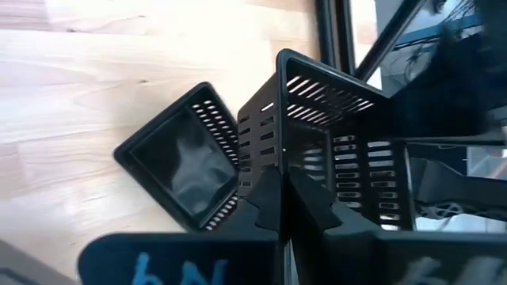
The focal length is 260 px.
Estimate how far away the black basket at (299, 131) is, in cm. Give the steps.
Physical size ≈ 12.2 cm
Edges: (238, 117), (405, 152)
Apparent size = √((405 − 238)² + (152 − 117)²) = 171 px
Distance = focal length × physical size ÷ apparent size = 260 × 12.2 ÷ 171 = 18.5 cm
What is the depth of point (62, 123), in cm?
23.6
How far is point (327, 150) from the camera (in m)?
0.220
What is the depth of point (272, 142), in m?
0.122
